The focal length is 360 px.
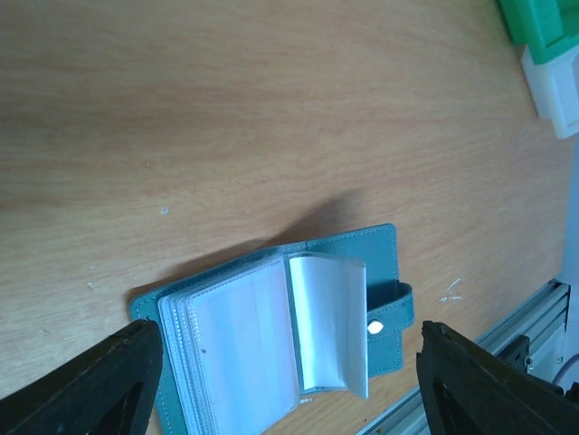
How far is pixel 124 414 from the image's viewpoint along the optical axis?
81 millimetres

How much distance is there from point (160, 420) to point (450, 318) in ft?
0.97

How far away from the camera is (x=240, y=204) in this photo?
0.19 metres

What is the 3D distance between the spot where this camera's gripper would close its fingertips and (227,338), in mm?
88

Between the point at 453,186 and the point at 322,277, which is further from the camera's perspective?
the point at 453,186

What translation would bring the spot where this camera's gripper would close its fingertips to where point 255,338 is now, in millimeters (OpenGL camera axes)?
(-17, -31, -89)

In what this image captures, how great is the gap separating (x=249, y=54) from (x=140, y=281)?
0.12 metres

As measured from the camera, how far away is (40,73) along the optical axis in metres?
0.13

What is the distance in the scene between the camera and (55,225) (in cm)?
13.9

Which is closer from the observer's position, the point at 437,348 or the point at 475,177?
the point at 437,348

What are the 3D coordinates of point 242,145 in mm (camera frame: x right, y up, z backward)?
(-23, 36, -186)

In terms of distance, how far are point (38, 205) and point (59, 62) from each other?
0.180ft

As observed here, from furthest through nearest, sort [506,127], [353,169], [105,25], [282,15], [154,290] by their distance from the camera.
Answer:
[506,127]
[353,169]
[282,15]
[154,290]
[105,25]

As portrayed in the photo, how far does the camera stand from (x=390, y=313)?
0.21 meters

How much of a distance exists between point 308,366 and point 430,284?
0.529 ft

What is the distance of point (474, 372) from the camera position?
7.0cm

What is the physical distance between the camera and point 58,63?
0.13 m

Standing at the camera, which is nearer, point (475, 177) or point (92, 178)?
point (92, 178)

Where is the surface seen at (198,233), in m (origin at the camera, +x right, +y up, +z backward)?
(-0.044, -0.009, -0.177)

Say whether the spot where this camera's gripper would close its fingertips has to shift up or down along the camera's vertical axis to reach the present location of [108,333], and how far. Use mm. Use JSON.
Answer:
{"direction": "down", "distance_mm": 19}

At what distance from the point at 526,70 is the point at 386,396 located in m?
0.37

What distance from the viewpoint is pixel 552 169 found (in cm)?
49.5

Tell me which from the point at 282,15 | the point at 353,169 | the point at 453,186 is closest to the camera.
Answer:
the point at 282,15

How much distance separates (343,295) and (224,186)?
0.09m

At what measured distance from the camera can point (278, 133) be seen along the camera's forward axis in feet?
0.65

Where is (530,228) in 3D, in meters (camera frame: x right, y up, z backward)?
(0.327, -0.019, -0.471)

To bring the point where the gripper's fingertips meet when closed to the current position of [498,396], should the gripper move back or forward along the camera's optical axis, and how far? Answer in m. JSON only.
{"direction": "back", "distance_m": 0.033}
